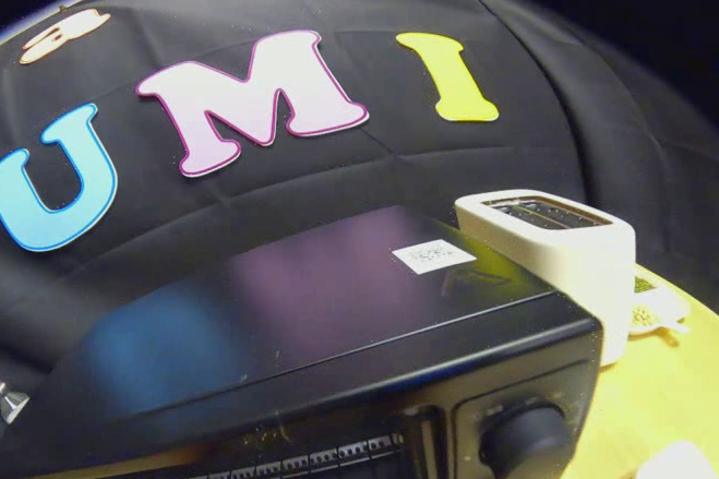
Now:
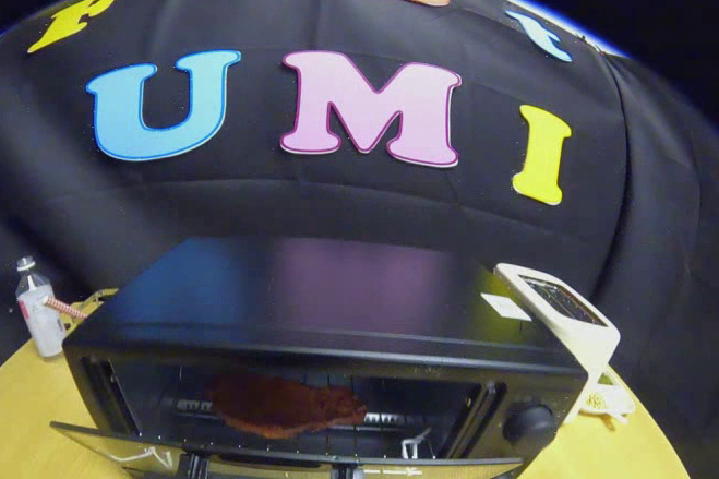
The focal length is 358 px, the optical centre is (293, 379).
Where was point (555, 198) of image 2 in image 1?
[491, 112]
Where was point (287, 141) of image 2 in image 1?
[187, 167]
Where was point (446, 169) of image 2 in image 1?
[362, 125]
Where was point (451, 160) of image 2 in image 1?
[361, 115]
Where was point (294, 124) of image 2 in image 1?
[184, 148]
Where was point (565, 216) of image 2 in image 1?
[511, 127]
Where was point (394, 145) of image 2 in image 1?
[294, 124]
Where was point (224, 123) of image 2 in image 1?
[119, 176]
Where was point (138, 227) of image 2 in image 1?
[96, 307]
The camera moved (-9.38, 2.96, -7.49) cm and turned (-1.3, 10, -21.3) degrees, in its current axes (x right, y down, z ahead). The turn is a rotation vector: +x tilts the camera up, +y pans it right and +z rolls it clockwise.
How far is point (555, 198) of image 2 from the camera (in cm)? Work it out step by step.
Match in image 1: (491, 112)
Lens distortion: too large to triangulate
Depth by eye ≈ 59.0 cm
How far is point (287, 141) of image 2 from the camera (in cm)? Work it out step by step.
Match in image 1: (187, 167)
Lens distortion: too large to triangulate
Depth by eye ≈ 57.3 cm
